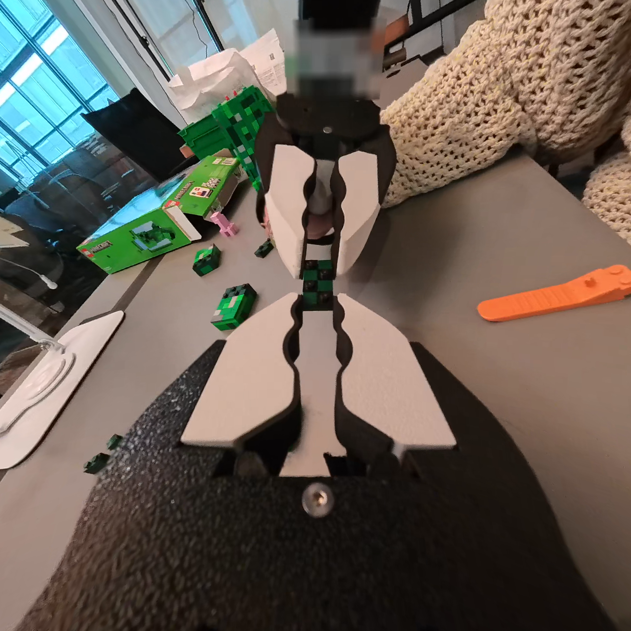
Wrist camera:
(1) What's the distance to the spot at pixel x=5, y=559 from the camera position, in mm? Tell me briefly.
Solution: The spot at pixel x=5, y=559 sits 212 mm from the camera.
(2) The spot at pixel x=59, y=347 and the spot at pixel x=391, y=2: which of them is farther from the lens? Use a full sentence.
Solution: From the camera's viewpoint, the farther of the spot at pixel x=59, y=347 and the spot at pixel x=391, y=2 is the spot at pixel x=391, y=2.
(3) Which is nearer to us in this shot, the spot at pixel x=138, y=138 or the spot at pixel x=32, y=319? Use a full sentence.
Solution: Of the spot at pixel x=138, y=138 and the spot at pixel x=32, y=319, the one in front from the camera's view is the spot at pixel x=138, y=138.
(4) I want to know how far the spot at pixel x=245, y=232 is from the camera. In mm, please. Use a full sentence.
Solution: The spot at pixel x=245, y=232 is at a depth of 428 mm.
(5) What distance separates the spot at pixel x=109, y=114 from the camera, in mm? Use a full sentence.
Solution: The spot at pixel x=109, y=114 lies at roughly 1187 mm from the camera.
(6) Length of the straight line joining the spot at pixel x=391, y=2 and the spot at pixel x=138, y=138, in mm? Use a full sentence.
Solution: The segment joining the spot at pixel x=391, y=2 and the spot at pixel x=138, y=138 has a length of 3329 mm.
